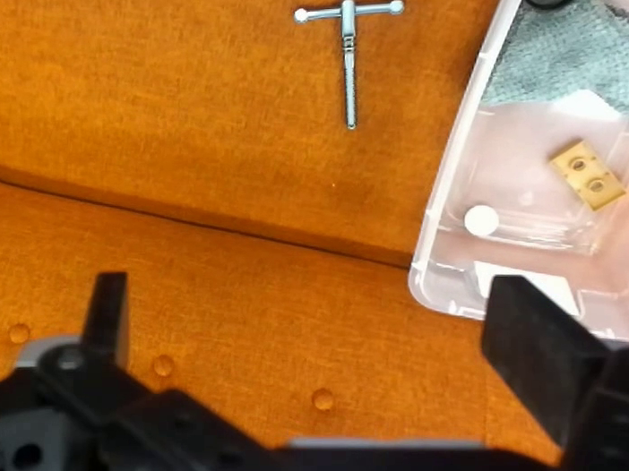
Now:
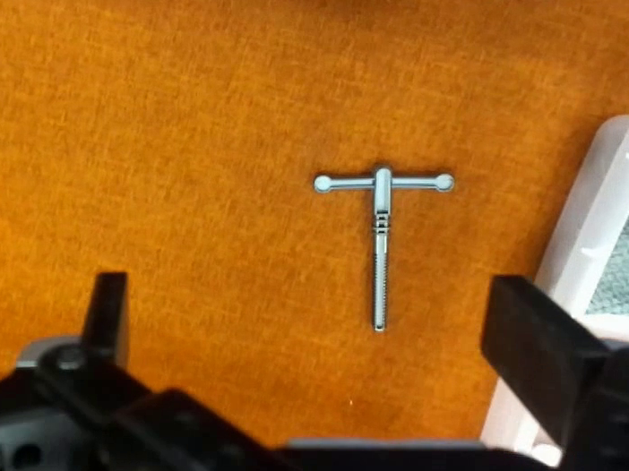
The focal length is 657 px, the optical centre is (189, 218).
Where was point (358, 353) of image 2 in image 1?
[337, 147]
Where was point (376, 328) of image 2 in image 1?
[350, 127]
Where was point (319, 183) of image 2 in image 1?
[298, 15]
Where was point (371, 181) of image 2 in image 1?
[339, 10]
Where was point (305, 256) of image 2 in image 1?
[292, 75]
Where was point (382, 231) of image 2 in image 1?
[349, 50]
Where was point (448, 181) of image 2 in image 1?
[399, 5]
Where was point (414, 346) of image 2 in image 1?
[380, 138]
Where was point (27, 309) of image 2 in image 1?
[85, 133]
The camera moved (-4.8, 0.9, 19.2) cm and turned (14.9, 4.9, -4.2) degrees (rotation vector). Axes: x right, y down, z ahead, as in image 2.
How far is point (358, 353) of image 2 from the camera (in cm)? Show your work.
In image 1: (337, 147)
Lens distortion: small
Without the rotation = (337, 147) rotated by (-14.9, -4.9, 4.2) degrees = (278, 328)
Disparity in x = 278 - 358 = -80 px
Pixels from centre = 278 - 189 = 89 px
Depth = (focal length · move right - pixels from centre · move ahead) / disparity = (657 · (-4.8) - 89 · 19.2) / (-80) = (-3153.6 - 1708.8) / (-80) = -4862.4 / (-80) = 60.8 cm
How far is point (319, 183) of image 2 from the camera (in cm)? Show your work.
In image 1: (298, 15)
Lens distortion: small
Without the rotation = (298, 15) rotated by (-14.9, -4.9, 4.2) degrees = (245, 199)
Disparity in x = 245 - 319 = -74 px
Pixels from centre = 245 - 189 = 56 px
Depth = (focal length · move right - pixels from centre · move ahead) / disparity = (657 · (-4.8) - 56 · 19.2) / (-74) = (-3153.6 - 1075.2) / (-74) = -4228.8 / (-74) = 57.1 cm
